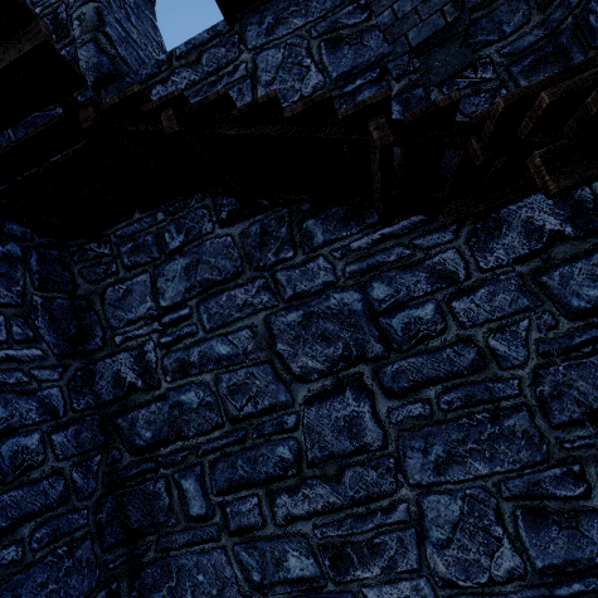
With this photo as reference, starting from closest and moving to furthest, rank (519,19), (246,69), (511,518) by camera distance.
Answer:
(511,518) < (519,19) < (246,69)

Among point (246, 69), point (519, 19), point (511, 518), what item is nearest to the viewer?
point (511, 518)

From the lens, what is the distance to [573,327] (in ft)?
12.5

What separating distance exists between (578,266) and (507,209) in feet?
2.53

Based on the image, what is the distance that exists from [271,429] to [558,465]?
2567mm

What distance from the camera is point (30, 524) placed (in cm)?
344

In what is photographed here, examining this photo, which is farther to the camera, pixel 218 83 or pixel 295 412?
pixel 218 83

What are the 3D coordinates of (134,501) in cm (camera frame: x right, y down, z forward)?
(-187, 228, 442)

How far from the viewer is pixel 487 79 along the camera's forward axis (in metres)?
4.17

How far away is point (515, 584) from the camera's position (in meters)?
3.70

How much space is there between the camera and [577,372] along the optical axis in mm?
3772

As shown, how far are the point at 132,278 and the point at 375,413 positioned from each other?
125 inches

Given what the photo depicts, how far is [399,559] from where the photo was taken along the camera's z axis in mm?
3895

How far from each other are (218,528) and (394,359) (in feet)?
8.44

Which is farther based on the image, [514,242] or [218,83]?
[218,83]

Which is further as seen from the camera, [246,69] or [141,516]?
[246,69]

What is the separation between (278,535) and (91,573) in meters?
1.90

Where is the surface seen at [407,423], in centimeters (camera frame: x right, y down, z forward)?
(101, 119, 400)

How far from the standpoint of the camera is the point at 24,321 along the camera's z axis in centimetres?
409

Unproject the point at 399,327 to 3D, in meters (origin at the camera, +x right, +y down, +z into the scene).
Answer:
(0.97, 0.28, 4.10)

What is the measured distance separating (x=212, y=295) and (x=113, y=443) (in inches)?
81.4

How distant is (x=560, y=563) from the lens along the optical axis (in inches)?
144

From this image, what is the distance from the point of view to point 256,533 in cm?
418
